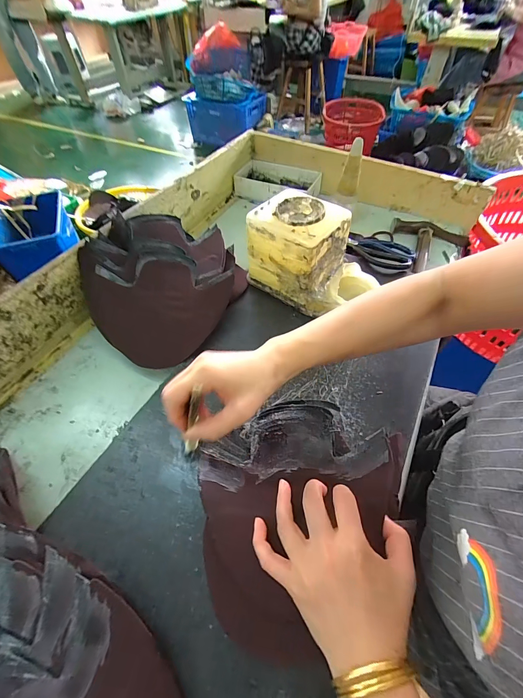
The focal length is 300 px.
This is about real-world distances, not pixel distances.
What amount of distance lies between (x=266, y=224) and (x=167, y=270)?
0.526 ft

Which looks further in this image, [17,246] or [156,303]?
[17,246]

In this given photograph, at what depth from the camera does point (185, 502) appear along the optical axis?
1.017ft

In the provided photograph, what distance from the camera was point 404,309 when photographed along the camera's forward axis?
0.30 meters

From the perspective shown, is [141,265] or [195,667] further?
[141,265]

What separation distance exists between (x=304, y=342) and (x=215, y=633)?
0.26 m

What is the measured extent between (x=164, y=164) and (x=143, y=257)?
2336mm

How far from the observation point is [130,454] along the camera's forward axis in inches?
13.41

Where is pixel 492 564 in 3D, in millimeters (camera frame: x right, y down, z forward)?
(142, 132, 185)

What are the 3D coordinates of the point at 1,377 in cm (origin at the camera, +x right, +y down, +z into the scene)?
(-35.4, 3.9, 41.0)

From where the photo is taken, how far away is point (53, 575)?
244mm

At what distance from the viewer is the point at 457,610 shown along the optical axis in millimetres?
213

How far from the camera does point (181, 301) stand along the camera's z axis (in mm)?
437

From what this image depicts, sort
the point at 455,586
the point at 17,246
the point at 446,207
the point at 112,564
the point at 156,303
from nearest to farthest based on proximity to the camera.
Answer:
the point at 455,586
the point at 112,564
the point at 156,303
the point at 446,207
the point at 17,246

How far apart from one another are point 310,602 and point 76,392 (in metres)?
0.38

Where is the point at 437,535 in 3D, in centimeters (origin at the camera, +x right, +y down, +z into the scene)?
(15.6, 16.5, 26.7)

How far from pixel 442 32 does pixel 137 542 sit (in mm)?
2906

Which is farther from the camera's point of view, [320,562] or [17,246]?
[17,246]

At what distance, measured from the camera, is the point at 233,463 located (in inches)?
12.62

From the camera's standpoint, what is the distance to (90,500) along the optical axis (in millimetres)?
308

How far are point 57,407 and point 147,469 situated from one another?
0.18 m

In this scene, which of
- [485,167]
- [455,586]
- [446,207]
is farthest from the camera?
[485,167]

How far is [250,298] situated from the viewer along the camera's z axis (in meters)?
0.49
